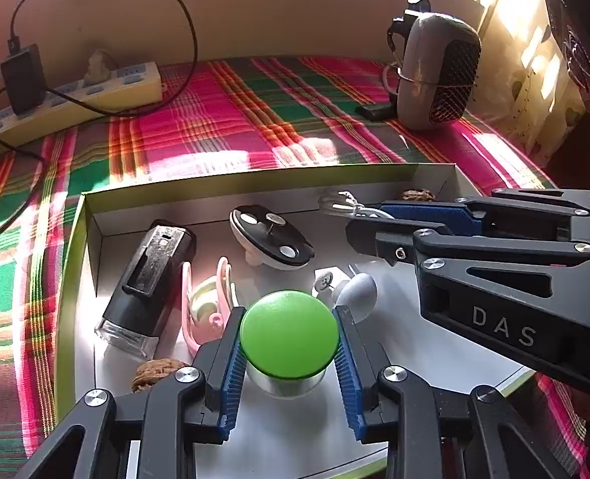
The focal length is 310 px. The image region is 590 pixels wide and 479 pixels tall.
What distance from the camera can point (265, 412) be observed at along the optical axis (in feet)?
0.382

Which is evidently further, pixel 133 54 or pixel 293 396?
pixel 133 54

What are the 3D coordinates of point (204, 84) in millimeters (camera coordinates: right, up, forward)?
(-103, 179, 315)

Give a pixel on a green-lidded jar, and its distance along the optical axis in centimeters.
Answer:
(289, 335), 9.8 centimeters

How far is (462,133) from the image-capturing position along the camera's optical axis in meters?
0.337

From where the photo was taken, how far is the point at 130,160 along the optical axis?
207mm

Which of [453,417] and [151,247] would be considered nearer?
[453,417]

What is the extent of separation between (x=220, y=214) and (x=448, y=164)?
0.524 ft

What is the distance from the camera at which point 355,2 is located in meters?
0.385

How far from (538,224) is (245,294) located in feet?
0.470

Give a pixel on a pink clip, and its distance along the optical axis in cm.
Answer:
[209, 302], 12.9 cm

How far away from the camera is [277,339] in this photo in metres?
0.097

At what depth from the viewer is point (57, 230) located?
157 millimetres

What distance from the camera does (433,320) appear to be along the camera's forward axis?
87mm

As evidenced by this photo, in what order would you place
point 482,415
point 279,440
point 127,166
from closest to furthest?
point 482,415 < point 279,440 < point 127,166

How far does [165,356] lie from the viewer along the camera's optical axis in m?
0.124

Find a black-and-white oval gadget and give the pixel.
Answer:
(272, 237)

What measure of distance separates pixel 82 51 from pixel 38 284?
13.11 inches

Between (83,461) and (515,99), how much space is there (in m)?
0.842

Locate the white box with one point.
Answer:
(91, 217)

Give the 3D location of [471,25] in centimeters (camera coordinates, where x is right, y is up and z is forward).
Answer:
(40.5, 48.2, 49.0)
